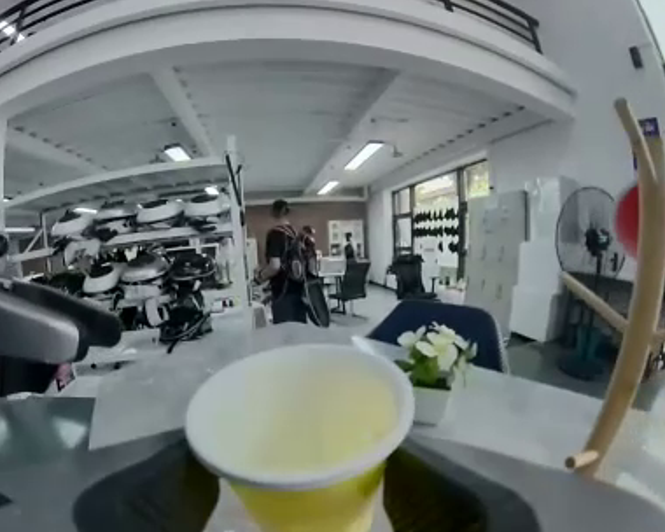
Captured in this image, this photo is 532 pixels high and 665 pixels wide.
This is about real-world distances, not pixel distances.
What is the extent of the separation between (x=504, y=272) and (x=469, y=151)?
6.688ft

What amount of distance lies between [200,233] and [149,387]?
4.158ft

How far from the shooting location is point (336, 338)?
730 millimetres

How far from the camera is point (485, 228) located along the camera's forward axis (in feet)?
10.40

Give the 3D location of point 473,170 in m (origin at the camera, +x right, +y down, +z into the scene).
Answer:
(2.382, -1.646, 4.203)

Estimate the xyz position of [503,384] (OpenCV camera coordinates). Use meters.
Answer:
(0.340, 0.220, 0.443)

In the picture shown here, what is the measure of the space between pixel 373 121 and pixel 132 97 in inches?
112.74

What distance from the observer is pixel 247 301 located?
1681 millimetres

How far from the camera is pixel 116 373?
1.636 feet

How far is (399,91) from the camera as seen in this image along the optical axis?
8.629ft

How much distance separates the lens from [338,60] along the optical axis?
68.14 inches

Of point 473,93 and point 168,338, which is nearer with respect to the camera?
point 168,338

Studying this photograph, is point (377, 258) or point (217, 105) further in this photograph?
point (377, 258)

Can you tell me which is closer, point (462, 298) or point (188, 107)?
point (188, 107)

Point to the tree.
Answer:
(637, 291)

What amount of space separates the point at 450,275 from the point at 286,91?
408.6 centimetres

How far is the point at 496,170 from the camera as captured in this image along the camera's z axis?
3.42m

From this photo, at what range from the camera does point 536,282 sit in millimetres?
2430
